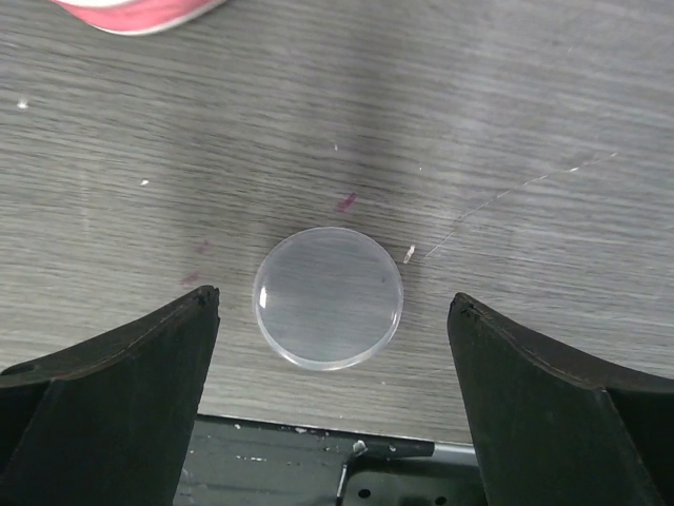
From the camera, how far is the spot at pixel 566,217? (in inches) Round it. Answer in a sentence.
The range from the camera to the spot at pixel 566,217 is 7 in.
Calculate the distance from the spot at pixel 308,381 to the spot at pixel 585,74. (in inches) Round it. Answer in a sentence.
A straight line from the spot at pixel 308,381 to the spot at pixel 585,74 would be 7 in long.
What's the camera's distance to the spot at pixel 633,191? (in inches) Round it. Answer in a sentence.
Looking through the camera, the spot at pixel 633,191 is about 7 in away.
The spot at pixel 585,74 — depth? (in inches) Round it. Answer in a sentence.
From the viewpoint of this photo, the spot at pixel 585,74 is 6 in away.
